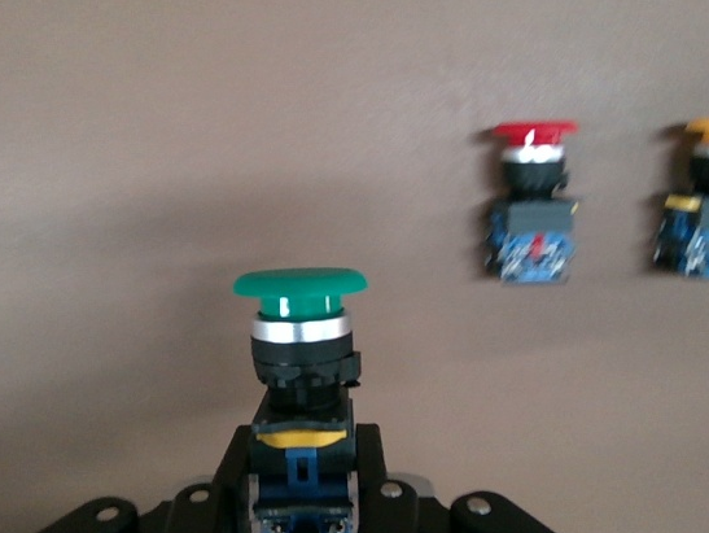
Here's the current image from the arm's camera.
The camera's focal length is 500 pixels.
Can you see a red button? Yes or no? yes
